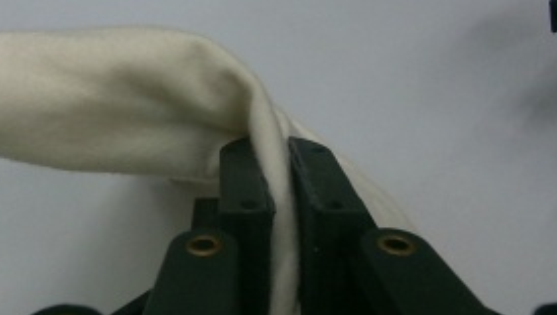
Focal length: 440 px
Guess how far pixel (407, 120) is from the lens. (Unit: metres)
Answer: 0.26
Pixel (31, 1) — depth? (Unit: metres)
Answer: 0.29
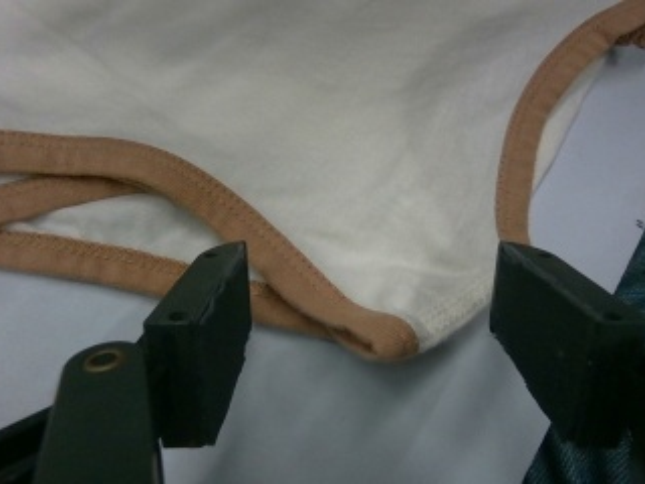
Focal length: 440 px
Guess how far pixel (27, 396) is from the lens. (Unit: metres)
Answer: 0.10
Pixel (240, 41) — depth? (Unit: metres)
Answer: 0.16
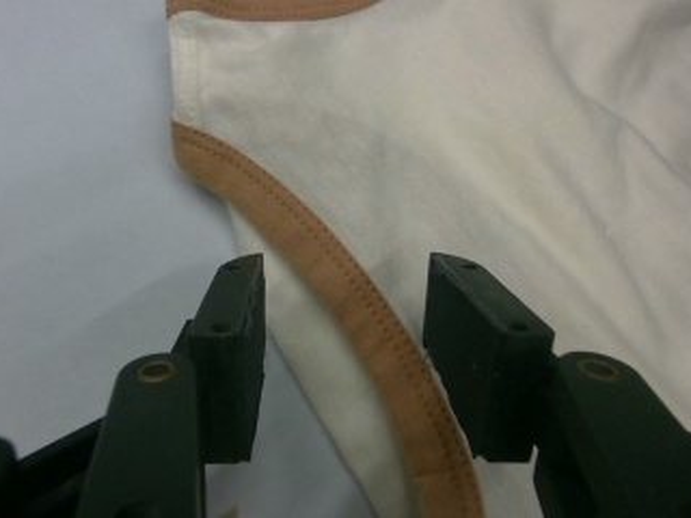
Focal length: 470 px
Guess how far pixel (424, 478) is from the lens. (Unit: metres)
Answer: 0.09
Pixel (299, 221) — depth? (Unit: metres)
Answer: 0.10
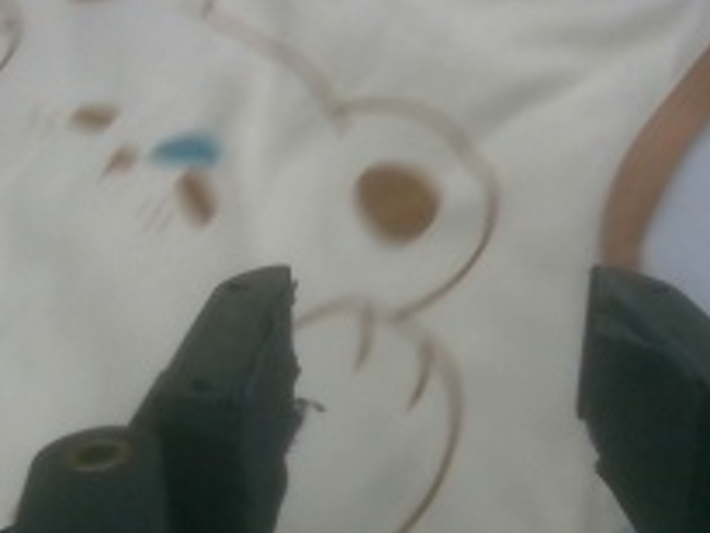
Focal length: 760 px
Guess how far pixel (206, 482) is from the lens. (Unit: metres)
Answer: 0.07
Pixel (652, 154) — depth? (Unit: metres)
Answer: 0.19
